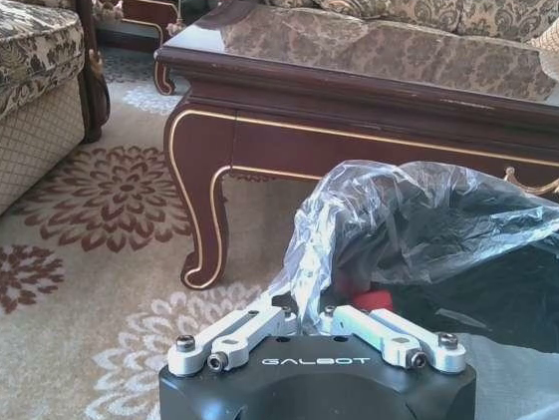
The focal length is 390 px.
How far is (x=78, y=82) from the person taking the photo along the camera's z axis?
1.17 metres

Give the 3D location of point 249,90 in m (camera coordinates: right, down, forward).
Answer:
(-0.047, -0.187, 0.615)

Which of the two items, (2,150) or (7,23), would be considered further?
(2,150)

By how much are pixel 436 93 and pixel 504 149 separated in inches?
7.40

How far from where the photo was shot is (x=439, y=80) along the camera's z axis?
63.8cm

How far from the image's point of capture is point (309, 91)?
1.978 feet

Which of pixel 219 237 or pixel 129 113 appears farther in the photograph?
pixel 129 113

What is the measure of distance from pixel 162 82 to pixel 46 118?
89.8 centimetres

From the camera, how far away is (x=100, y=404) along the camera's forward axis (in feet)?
2.02

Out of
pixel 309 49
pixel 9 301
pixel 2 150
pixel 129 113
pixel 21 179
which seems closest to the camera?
pixel 309 49

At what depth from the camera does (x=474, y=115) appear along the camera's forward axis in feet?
2.01

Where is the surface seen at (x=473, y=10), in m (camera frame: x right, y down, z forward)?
(1.029, -1.056, 2.055)

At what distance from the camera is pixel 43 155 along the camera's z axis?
3.389 ft

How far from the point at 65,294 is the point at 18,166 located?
0.36 metres

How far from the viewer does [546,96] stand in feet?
2.15

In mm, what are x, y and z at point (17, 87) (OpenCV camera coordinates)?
(-526, -246, 784)

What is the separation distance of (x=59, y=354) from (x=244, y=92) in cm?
54.8

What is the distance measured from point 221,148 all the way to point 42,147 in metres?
0.63

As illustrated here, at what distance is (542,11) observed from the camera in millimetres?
2040

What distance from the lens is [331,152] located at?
2.221ft

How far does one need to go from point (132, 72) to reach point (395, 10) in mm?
1422

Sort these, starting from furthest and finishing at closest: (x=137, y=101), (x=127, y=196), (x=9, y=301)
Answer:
(x=137, y=101)
(x=127, y=196)
(x=9, y=301)

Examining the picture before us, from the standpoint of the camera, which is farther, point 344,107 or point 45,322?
point 45,322
